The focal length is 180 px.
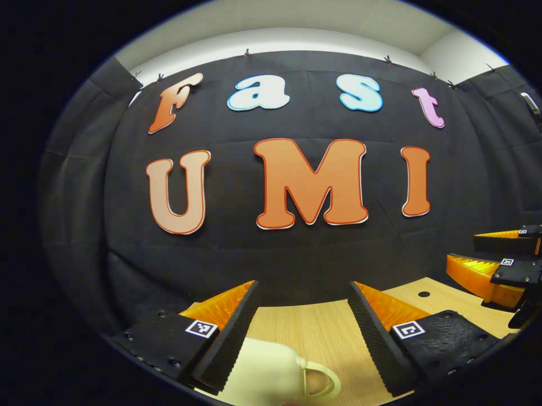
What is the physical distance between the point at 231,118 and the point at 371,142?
1.697ft

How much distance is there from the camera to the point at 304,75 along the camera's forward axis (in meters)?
0.547

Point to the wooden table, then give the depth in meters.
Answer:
(312, 333), 0.432 meters

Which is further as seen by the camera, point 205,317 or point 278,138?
point 278,138

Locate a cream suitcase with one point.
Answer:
[269,370]

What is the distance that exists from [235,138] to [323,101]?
0.355 metres

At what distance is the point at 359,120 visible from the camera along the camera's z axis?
1.791ft

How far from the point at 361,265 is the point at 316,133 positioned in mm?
570

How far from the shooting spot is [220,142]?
58.3 cm

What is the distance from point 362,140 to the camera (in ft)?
1.799

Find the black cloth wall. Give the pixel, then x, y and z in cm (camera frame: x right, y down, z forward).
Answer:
(306, 254), at (11.7, 20.0, 58.9)

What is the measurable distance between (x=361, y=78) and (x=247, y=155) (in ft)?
2.048

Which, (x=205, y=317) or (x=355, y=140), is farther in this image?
(x=355, y=140)

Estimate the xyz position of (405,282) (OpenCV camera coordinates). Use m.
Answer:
(0.581, 0.414, 0.570)

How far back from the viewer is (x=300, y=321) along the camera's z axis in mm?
519

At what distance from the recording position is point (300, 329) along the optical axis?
1.534ft

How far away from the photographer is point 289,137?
56.8 cm

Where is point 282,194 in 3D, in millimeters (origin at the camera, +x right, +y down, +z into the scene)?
(34, -31, 571)

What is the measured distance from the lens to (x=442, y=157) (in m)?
0.514
